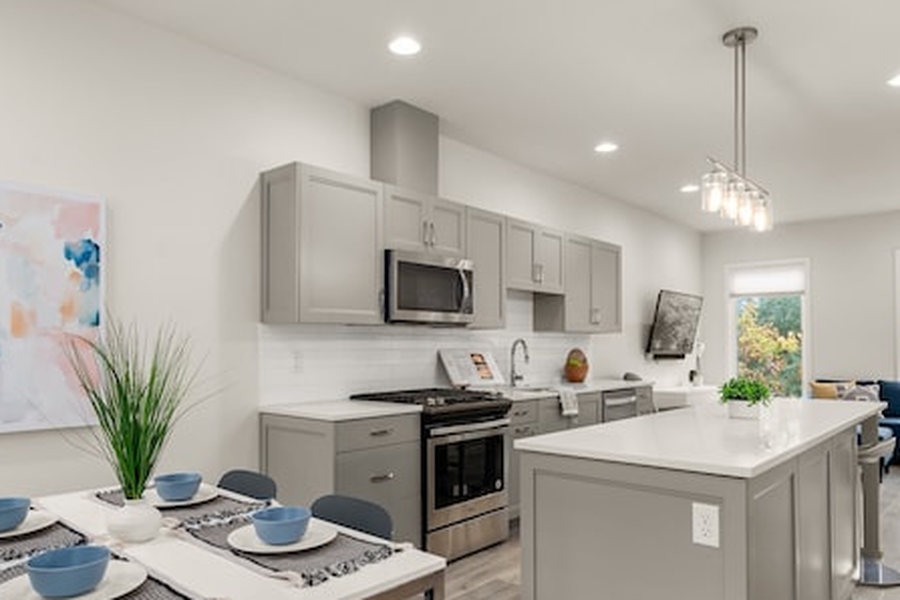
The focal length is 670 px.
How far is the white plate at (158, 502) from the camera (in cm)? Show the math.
Opposite edges: (144, 498), (219, 491)
True size ≈ 23.9 cm
Size in the image = √((219 − 144)² + (498 − 491)²) = 75 px
Distance = focal length × true size ÷ size in the image = 670 × 23.9 ÷ 75 = 213.5 cm
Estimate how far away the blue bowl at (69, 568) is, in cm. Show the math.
Opposite edges: (25, 568), (112, 556)
True size ≈ 16.9 cm
Size in the image = √((112 − 25)² + (568 − 556)²) = 88 px
Distance = focal length × true size ÷ size in the image = 670 × 16.9 ÷ 88 = 128.7 cm
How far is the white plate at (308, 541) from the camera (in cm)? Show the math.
Opposite edges: (227, 542), (338, 533)
True size ≈ 27.4 cm
Size in the image = √((338 − 227)² + (542 − 533)²) = 111 px
Distance = focal length × true size ÷ size in the image = 670 × 27.4 ÷ 111 = 165.4 cm
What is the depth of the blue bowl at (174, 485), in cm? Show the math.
Opposite edges: (153, 484), (201, 484)
True size ≈ 14.6 cm
Size in the image = 201 − 153 = 48 px
Distance = focal length × true size ÷ size in the image = 670 × 14.6 ÷ 48 = 203.8 cm
